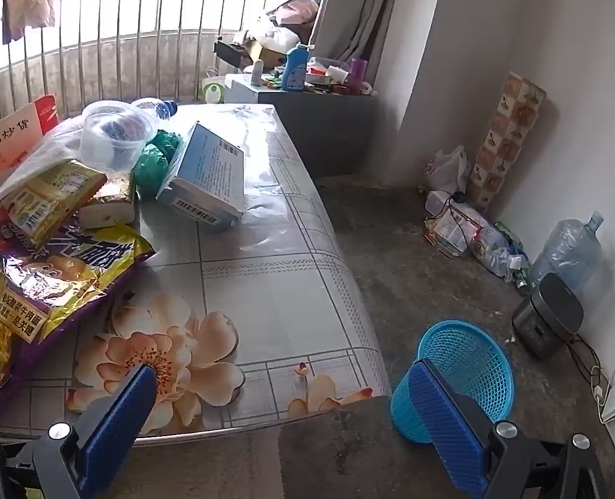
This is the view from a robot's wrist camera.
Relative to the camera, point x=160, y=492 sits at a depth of 0.149 meters.
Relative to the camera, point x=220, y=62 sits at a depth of 2.046 meters.
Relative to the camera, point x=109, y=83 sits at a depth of 1.778 meters.
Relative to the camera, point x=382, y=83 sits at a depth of 1.348 meters.
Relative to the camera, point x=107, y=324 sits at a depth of 0.186 meters.
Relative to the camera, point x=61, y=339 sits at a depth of 0.165 meters.
